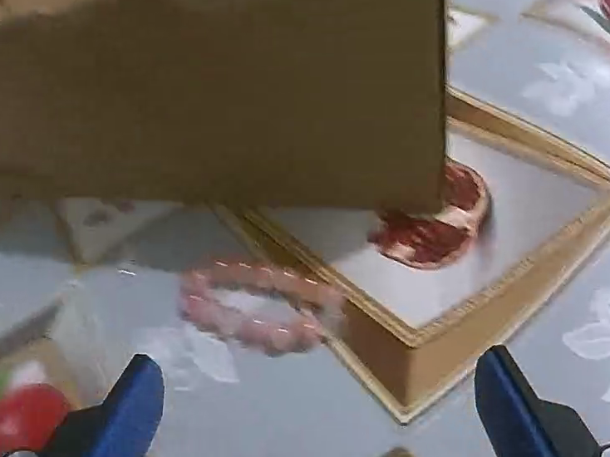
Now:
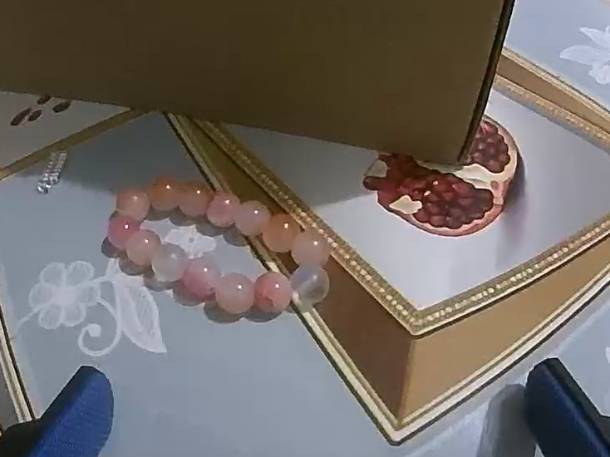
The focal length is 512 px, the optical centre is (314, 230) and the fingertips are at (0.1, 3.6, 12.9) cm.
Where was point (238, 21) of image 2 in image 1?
[250, 133]
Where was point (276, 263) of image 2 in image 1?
[308, 309]
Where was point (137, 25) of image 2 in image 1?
[175, 143]
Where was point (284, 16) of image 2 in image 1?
[282, 126]
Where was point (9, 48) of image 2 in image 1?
[71, 164]
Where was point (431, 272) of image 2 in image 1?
[424, 299]
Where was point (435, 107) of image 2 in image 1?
[407, 173]
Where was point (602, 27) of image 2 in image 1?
[558, 61]
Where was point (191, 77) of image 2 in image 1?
[225, 176]
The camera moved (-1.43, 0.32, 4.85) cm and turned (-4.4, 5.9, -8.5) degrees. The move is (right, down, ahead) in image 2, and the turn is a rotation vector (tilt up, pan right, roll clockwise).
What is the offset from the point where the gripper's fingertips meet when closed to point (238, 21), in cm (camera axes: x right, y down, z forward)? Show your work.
In image 1: (250, 133)
Lens distortion: too large to triangulate
Estimated depth ≈ 13.0 cm
Right of the camera ≈ -2.1 cm
Down from the camera ≈ -5.7 cm
From the fingertips = (right, down, depth) - fingertips = (-2.1, -5.7, 13.0) - (0.1, 3.6, 12.9) = (-2.2, -9.3, 0.1) cm
If I closed now, would that point be between the fingertips? no
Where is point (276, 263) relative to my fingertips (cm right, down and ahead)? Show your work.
In image 1: (308, 309)
Lens distortion: small
With the camera's turn undone = (308, 309) rotated by (4.4, -5.9, 8.5) degrees = (247, 264)
Disparity in x = 247 - 276 = -29 px
Pixels from centre = 247 - 314 = -67 px
Depth = (focal length * move right - pixels from centre * move ahead) / disparity = (512 * (-1.43) - (-67) * 4.85) / (-29) = (-732.16 - (-324.95)) / (-29) = -407.21 / (-29) = 14.0 cm
Right of the camera = (x - centre x) * depth / focal length = (276 - 314) * 14.0 / 512 = -1.0 cm
Down from the camera = (y - centre y) * depth / focal length = (263 - 230) * 14.0 / 512 = 0.9 cm
From the fingertips = (right, down, depth) - fingertips = (-1.0, 0.9, 14.0) - (0.1, 3.6, 12.9) = (-1.1, -2.7, 1.1) cm
If I closed now, would that point be between the fingertips? no
